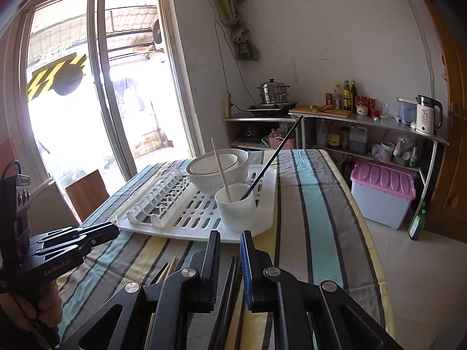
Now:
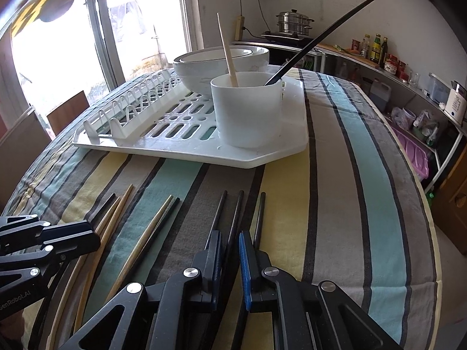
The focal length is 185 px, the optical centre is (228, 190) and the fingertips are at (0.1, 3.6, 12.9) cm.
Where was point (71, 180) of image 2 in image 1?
[125, 253]
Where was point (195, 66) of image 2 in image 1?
[202, 178]
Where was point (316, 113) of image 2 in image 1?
[284, 195]
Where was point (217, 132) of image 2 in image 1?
[222, 223]
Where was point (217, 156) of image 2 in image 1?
[223, 239]
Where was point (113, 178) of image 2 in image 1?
[161, 252]
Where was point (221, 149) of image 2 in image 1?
[225, 233]
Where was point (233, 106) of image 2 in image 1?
[229, 211]
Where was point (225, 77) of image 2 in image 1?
[222, 190]
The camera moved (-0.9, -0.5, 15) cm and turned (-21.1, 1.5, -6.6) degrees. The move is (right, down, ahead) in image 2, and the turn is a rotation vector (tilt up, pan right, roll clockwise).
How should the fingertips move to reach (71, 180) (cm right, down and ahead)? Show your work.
Match in image 1: (125, 253)
Lens distortion: too large to triangulate
Depth ≈ 18.9 cm
Right of the camera ≈ -22.2 cm
Down from the camera ≈ -1.4 cm
Offset = (right, down, depth) − fingertips = (-22.2, -1.4, 18.9) − (0.1, 3.6, 12.9) = (-22.3, -5.0, 6.0) cm
Between the fingers? no
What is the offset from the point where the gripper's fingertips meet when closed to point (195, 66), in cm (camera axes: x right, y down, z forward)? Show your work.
Match in image 1: (202, 178)
Lens distortion: too large to triangulate
Depth ≈ 20.0 cm
Right of the camera ≈ -4.3 cm
Down from the camera ≈ -16.4 cm
Offset = (right, down, depth) − fingertips = (-4.3, -16.4, 20.0) − (0.1, 3.6, 12.9) = (-4.4, -20.0, 7.1) cm
Between the fingers? no
